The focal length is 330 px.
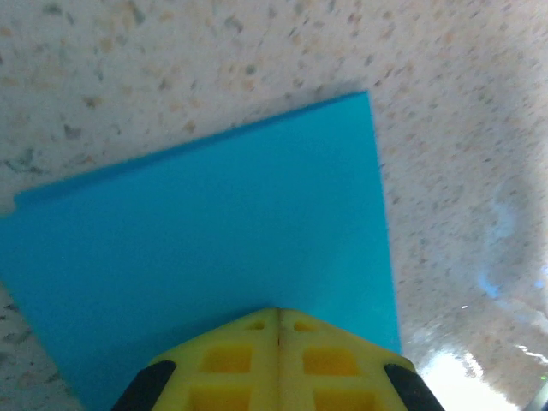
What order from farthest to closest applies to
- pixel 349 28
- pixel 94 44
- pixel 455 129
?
pixel 455 129, pixel 349 28, pixel 94 44

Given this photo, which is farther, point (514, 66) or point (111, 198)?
point (514, 66)

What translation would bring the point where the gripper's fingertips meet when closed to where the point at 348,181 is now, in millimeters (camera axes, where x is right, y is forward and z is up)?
(22, 9, 41)

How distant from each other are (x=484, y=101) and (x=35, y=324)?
17.3 centimetres

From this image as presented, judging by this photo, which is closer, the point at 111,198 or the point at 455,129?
the point at 111,198

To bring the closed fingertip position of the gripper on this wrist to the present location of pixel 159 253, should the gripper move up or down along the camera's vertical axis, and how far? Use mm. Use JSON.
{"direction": "up", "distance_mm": 23}

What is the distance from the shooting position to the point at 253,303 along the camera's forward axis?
92 millimetres

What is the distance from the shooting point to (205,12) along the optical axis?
7.4cm

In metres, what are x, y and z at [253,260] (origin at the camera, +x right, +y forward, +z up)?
(-0.005, 0.089, -0.015)

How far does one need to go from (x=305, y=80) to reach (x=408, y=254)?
0.274 ft

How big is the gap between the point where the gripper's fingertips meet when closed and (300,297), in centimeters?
1.2

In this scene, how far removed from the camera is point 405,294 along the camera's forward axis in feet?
0.458

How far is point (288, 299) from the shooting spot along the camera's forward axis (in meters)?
0.098

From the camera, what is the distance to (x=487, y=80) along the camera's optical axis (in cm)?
14.2

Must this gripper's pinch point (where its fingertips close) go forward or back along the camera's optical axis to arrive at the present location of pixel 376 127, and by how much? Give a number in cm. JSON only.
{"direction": "forward", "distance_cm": 1.7}

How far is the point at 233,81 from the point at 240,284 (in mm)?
52

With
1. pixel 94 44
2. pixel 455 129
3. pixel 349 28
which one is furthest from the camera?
pixel 455 129

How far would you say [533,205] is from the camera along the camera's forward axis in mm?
194

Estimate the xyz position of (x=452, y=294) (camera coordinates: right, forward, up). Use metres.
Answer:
(0.088, 0.162, -0.044)

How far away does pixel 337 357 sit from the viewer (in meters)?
0.072

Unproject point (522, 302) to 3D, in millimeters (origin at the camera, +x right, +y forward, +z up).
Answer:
(162, 215, -64)

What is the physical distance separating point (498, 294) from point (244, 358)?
18.3cm

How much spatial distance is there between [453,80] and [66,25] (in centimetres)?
12.8

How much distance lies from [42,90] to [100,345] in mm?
54

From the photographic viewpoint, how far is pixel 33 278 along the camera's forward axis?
6.4 centimetres

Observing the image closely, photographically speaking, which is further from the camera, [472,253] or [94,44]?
[472,253]

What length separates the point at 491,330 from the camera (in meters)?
0.197
